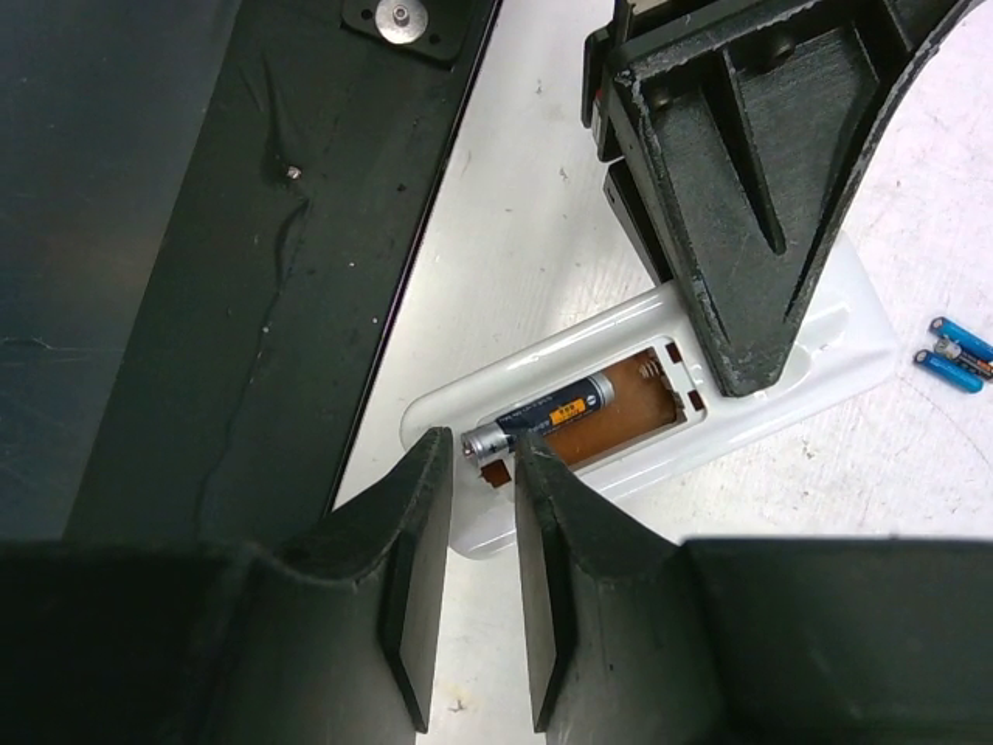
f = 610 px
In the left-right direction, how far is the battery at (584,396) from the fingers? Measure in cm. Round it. 3 cm right
